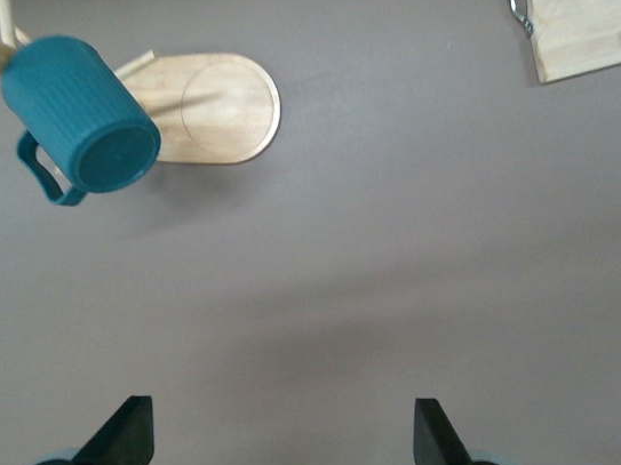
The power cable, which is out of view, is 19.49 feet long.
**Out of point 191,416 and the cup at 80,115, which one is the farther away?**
point 191,416

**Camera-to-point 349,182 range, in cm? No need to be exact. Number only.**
58

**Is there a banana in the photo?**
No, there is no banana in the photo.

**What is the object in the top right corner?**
It is a flat piece of light-colored wood with a metal fitting on its edge.

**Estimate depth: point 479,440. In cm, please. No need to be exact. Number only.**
61

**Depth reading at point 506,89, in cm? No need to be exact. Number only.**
55

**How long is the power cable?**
The power cable is 19.49 feet long.

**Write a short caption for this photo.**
Blue mug hanging above a gray surface

